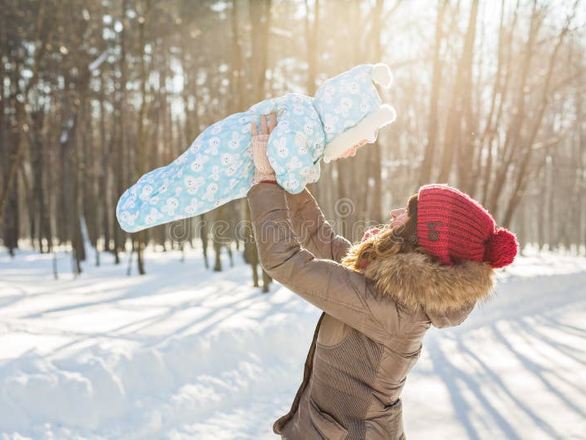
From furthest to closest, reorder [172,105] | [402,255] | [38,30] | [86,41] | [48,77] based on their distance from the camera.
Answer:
[172,105]
[48,77]
[86,41]
[38,30]
[402,255]

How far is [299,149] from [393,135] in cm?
2518

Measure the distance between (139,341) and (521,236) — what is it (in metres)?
29.6

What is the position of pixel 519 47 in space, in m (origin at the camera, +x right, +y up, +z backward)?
(7.86, 5.98, -17.51)

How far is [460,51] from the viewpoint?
14.5 m

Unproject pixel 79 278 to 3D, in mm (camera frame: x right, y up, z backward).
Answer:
(-4893, -1348, -11579)

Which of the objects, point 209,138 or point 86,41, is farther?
point 86,41

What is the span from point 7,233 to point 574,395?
19116mm

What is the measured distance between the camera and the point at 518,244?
178cm

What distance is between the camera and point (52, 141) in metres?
21.6

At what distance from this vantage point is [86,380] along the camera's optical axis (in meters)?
3.90

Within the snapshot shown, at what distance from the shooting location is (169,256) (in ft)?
64.5

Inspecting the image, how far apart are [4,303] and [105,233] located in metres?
14.9

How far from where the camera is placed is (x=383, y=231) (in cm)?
181

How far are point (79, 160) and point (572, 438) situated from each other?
12106 mm

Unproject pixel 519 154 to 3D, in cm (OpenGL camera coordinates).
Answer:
(827, 239, -1842)

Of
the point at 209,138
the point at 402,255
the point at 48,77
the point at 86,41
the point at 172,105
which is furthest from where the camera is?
the point at 172,105

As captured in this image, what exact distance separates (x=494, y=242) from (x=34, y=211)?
2115cm

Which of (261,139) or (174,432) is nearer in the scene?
(261,139)

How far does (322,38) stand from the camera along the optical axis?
58.0 ft

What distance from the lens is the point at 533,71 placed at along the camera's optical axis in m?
21.9

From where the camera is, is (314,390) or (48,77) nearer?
(314,390)

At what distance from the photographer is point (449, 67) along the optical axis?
17031 millimetres
